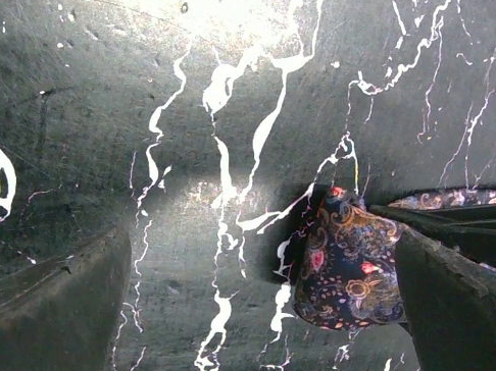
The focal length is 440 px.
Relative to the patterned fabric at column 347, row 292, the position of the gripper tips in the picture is higher.
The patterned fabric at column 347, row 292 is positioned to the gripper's right.
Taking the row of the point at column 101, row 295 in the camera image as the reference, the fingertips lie above it.
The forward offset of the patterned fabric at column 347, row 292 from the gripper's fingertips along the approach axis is 0.4 inches.
